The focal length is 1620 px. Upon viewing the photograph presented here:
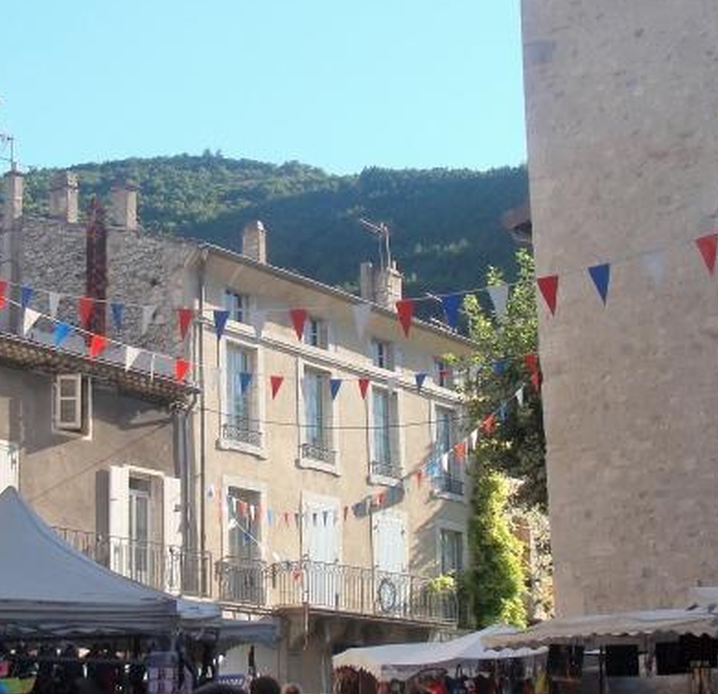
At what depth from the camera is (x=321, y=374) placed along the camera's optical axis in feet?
91.7

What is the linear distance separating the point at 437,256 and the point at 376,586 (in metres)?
23.0

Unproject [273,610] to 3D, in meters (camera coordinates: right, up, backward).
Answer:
(-1.36, -4.20, -25.88)

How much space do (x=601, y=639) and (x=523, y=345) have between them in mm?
8272

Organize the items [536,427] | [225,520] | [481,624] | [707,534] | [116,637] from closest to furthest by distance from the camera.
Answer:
[116,637] → [707,534] → [536,427] → [225,520] → [481,624]

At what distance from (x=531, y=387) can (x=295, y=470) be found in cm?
664

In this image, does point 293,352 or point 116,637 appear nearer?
point 116,637

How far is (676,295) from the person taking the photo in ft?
52.9

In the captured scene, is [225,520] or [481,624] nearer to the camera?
[225,520]

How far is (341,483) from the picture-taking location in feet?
92.1

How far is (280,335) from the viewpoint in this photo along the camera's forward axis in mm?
27036

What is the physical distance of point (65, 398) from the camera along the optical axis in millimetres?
22061

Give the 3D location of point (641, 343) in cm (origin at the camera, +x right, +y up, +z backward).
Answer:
(286, 4, -1629)

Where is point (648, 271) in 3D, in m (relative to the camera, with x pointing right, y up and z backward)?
(2.94, 0.77, -16.30)

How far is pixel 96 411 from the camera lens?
22.8 m

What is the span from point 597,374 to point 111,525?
8792 mm

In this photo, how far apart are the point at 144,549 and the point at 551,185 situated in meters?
9.24

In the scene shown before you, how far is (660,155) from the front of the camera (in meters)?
16.5

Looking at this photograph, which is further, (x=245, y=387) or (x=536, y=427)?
(x=245, y=387)

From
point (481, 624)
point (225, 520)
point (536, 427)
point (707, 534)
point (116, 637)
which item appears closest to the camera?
point (116, 637)

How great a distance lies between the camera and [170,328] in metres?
25.1

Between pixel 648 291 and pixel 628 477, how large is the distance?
190cm

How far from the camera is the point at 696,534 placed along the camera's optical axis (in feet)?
51.3
